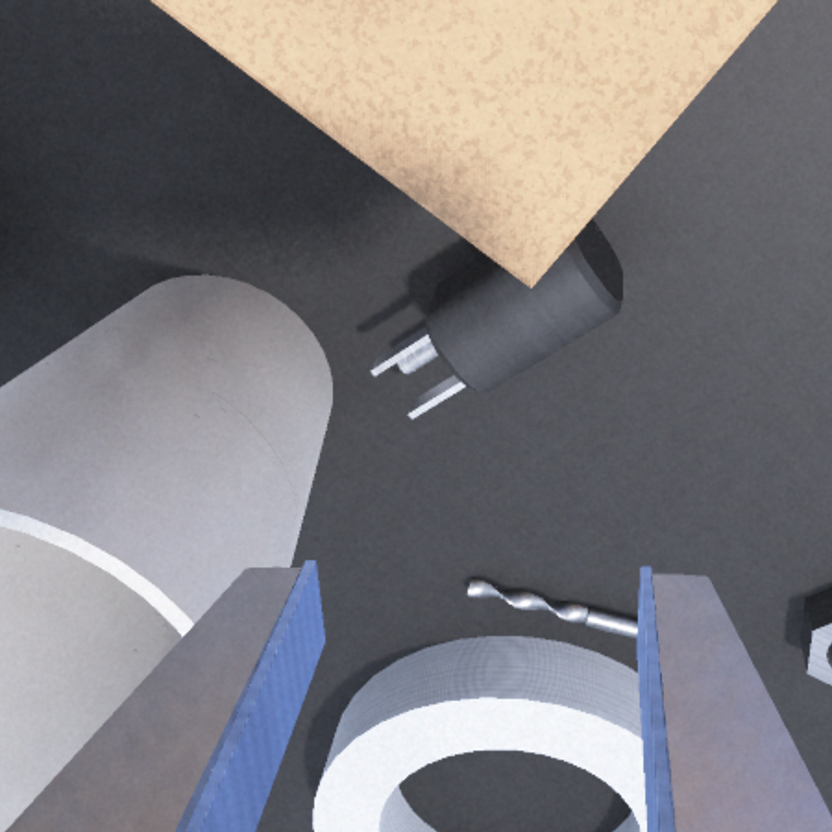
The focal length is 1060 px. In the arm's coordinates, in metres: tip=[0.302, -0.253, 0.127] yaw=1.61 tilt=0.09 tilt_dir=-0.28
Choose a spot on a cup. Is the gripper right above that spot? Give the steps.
Cup: pixel (139, 490)
Going straight down, the gripper lands at: (561, 163)
Offset right in the picture ≈ -0.061 m
Offset up in the picture ≈ -0.025 m
Picture right, in the arm's axes = (cos(yaw), sin(yaw)) = (cos(1.61), sin(1.61)) = (-0.039, 0.999)
Picture up, in the arm's axes = (-sin(yaw), cos(yaw)) = (-0.999, -0.039)
Move = offset right · picture right + offset up · picture up = -0.061 · (-0.039, 0.999) + (-0.025) · (-0.999, -0.039) = (0.027, -0.060) m
Goal = tip + move = (0.302, -0.253) + (0.027, -0.060) = (0.329, -0.313) m
Length of the move = √(0.027² + (-0.060)²) = 0.066 m
Lined up (within 0.02 m)? 0.066 ≥ 0.02, so no
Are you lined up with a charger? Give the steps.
Charger: pixel (509, 318)
Going straight down, the gripper lands at: (561, 163)
Offset right in the picture ≈ -0.009 m
Offset up in the picture ≈ -0.023 m
Picture right, in the arm's axes = (cos(yaw), sin(yaw)) = (cos(1.61), sin(1.61)) = (-0.039, 0.999)
Picture up, in the arm's axes = (-sin(yaw), cos(yaw)) = (-0.999, -0.039)
Move = offset right · picture right + offset up · picture up = -0.009 · (-0.039, 0.999) + (-0.023) · (-0.999, -0.039) = (0.023, -0.008) m
Goal = tip + move = (0.302, -0.253) + (0.023, -0.008) = (0.325, -0.261) m
Length of the move = √(0.023² + (-0.008)²) = 0.024 m
Lined up (within 0.02 m)? 0.024 ≥ 0.02, so no
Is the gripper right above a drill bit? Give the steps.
Drill bit: pixel (559, 609)
Going straight down, the gripper lands at: (561, 163)
Offset right in the picture ≈ -0.002 m
Offset up in the picture ≈ -0.119 m
Picture right, in the arm's axes = (cos(yaw), sin(yaw)) = (cos(1.61), sin(1.61)) = (-0.039, 0.999)
Picture up, in the arm's axes = (-sin(yaw), cos(yaw)) = (-0.999, -0.039)
Move = offset right · picture right + offset up · picture up = -0.002 · (-0.039, 0.999) + (-0.119) · (-0.999, -0.039) = (0.119, 0.003) m
Goal = tip + move = (0.302, -0.253) + (0.119, 0.003) = (0.421, -0.250) m
Length of the move = √(0.119² + 0.003²) = 0.119 m
Lined up (within 0.02 m)? 0.119 ≥ 0.02, so no
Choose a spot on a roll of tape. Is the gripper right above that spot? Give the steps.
Roll of tape: pixel (479, 712)
Going straight down, the gripper lands at: (561, 163)
Offset right in the picture ≈ -0.021 m
Offset up in the picture ≈ -0.138 m
Picture right, in the arm's axes = (cos(yaw), sin(yaw)) = (cos(1.61), sin(1.61)) = (-0.039, 0.999)
Picture up, in the arm's axes = (-sin(yaw), cos(yaw)) = (-0.999, -0.039)
Move = offset right · picture right + offset up · picture up = -0.021 · (-0.039, 0.999) + (-0.138) · (-0.999, -0.039) = (0.139, -0.016) m
Goal = tip + move = (0.302, -0.253) + (0.139, -0.016) = (0.441, -0.269) m
Length of the move = √(0.139² + (-0.016)²) = 0.140 m
Lined up (within 0.02 m)? 0.140 ≥ 0.02, so no
